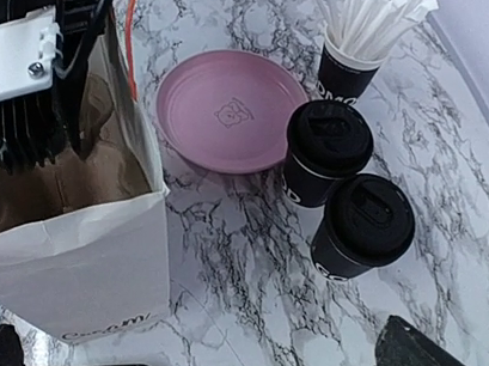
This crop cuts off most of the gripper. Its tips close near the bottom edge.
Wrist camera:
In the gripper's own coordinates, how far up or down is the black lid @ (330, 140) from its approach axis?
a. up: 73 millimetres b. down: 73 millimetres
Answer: b.
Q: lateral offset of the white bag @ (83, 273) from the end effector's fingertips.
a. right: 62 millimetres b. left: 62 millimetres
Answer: b.
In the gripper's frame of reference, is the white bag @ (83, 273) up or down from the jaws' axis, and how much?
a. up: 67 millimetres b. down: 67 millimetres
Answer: b.
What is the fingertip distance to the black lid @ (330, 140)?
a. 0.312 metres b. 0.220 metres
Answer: a.
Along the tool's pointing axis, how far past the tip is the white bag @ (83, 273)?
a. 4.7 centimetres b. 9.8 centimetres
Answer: b.
